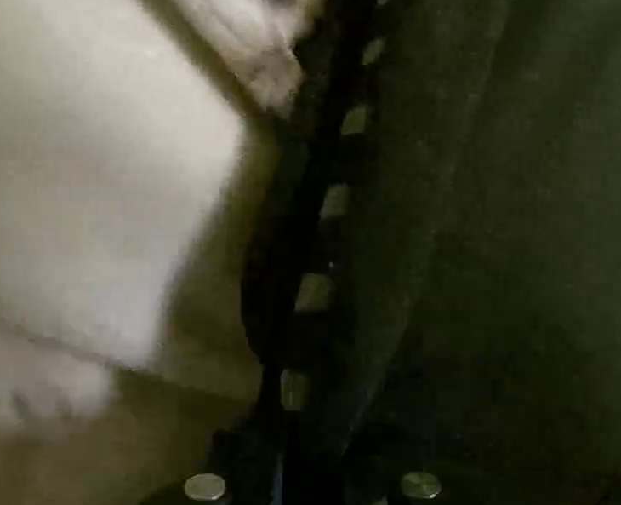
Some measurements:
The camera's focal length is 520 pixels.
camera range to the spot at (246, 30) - 0.111 m.
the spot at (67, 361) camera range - 0.101 m.
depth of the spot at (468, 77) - 0.125 m.
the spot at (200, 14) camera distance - 0.107 m.
